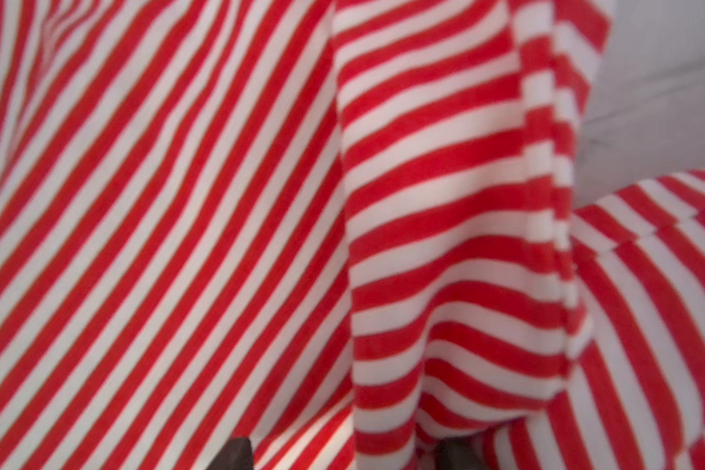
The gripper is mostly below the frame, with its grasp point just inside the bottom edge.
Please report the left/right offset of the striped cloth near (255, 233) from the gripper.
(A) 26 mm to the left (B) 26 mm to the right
A
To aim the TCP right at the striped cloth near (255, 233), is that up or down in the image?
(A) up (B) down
A
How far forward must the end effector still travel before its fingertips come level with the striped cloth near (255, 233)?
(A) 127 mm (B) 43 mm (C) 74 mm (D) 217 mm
B
